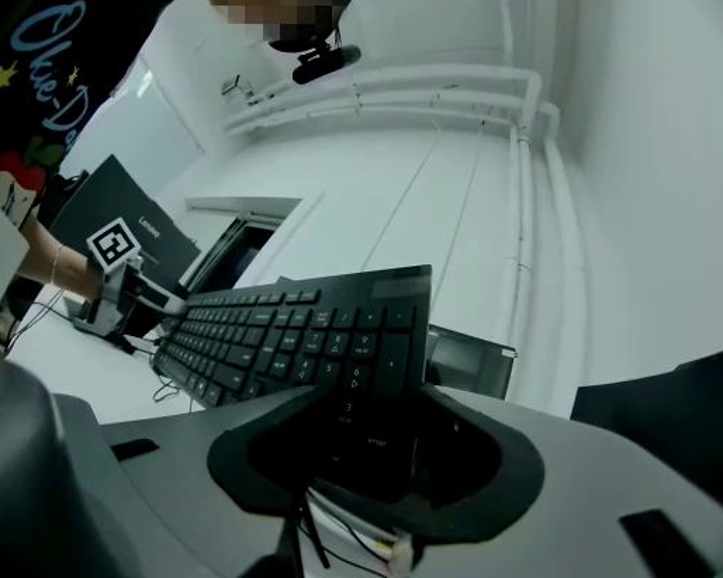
Prompt: Can you tell me whether point (542, 187) or point (321, 193) is closer to the camera?
A) point (321, 193) B) point (542, 187)
Response: B

Prompt: At what distance from the camera does point (453, 228) appear?
A) 128 cm B) 81 cm
Response: B

Prompt: How much farther into the scene does point (449, 228) lie than point (538, 258)?
A) 43 cm B) 20 cm
Response: B

Prompt: Where along the depth axis is point (431, 241), counting from the camera?
A) 81 cm B) 143 cm
Response: A

Prompt: Quick one: depth of point (417, 260)?
A) 123 cm B) 78 cm
Response: B

